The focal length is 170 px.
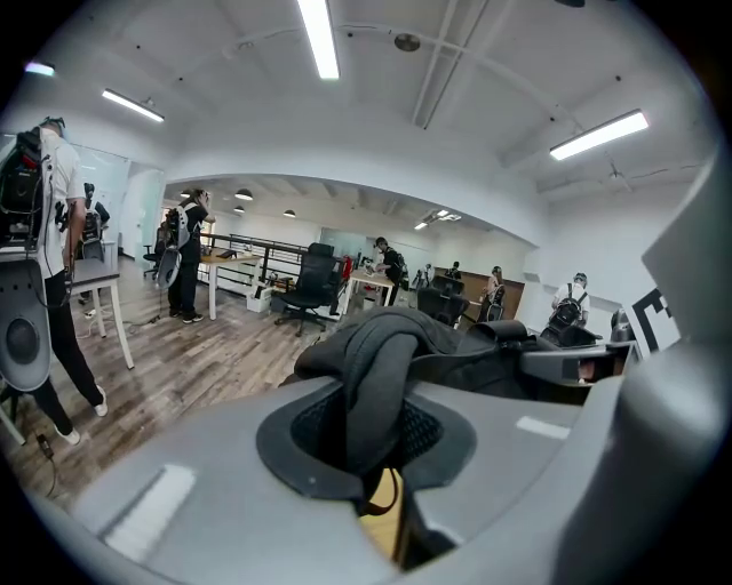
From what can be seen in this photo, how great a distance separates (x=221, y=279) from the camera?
2.738m

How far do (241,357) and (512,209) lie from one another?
4.438 meters

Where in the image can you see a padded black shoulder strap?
(375, 389)

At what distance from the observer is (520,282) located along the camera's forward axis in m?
3.067

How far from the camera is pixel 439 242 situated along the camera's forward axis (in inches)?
201.12

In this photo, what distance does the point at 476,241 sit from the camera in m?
4.698

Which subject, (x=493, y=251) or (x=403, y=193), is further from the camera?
(x=493, y=251)

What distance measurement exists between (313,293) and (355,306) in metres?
1.562

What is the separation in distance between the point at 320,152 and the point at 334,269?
6.216 feet

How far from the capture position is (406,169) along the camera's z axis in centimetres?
229.0

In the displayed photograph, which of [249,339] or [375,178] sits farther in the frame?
[375,178]

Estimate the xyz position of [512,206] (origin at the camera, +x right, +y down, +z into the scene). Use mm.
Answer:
(2694, -1482, 2301)

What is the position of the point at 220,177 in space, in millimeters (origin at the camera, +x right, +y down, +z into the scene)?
(-2735, -2173, 2427)

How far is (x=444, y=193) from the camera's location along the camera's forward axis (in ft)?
7.657

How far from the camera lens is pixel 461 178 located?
2.277 m

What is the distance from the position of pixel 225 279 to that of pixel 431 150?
13.725ft

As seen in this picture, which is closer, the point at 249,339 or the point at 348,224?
the point at 249,339

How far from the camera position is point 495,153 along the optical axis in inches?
83.89
